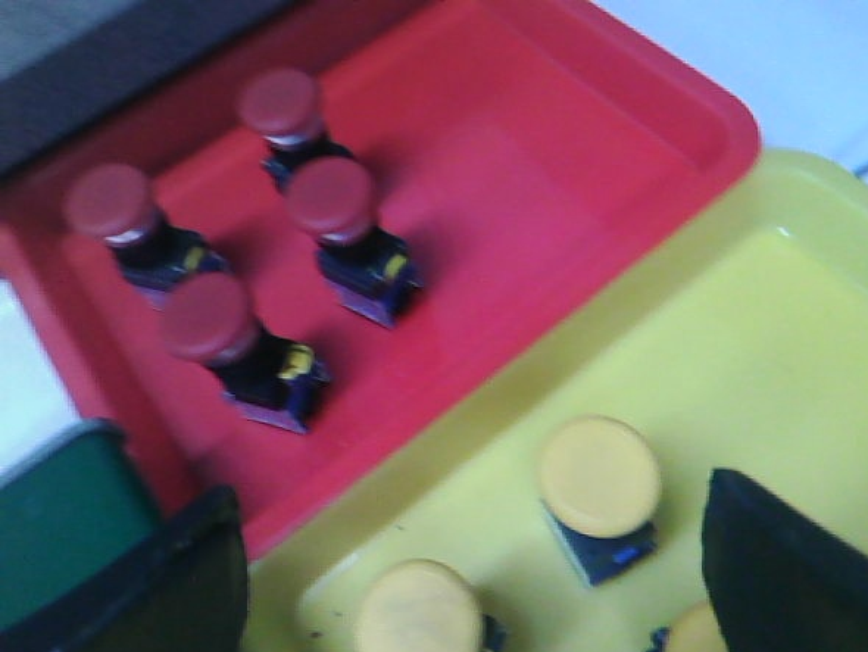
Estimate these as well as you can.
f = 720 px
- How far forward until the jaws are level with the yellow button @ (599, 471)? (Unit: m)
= 0.096
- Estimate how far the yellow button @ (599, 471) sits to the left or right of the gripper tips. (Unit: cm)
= 3.7 right
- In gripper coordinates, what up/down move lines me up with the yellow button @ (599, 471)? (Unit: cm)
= 4.6 down
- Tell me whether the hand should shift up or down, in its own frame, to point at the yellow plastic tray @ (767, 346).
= down
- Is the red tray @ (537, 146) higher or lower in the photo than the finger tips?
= higher
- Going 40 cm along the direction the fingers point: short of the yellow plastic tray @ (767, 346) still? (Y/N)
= N
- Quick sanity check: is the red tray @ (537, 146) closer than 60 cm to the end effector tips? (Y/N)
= Y
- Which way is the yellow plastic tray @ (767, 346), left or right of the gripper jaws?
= right
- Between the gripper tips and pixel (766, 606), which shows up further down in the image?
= pixel (766, 606)
